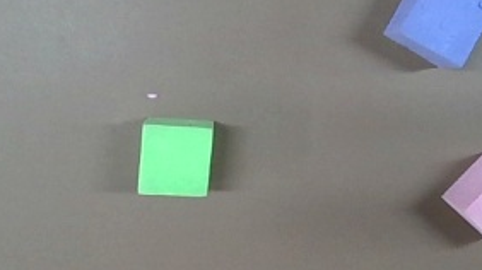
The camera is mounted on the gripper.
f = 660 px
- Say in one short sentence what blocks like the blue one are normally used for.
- They are normally used for stacking and building.
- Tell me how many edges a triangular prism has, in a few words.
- Nine edges
- For the green cube at pixel x=176, y=158, is its width over 100 millimetres?
- No
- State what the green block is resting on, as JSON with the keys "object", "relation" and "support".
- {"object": "green block", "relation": "on", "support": "flat grey-brown surface"}
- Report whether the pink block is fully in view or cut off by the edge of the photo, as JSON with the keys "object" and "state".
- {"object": "pink block", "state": "cut off"}
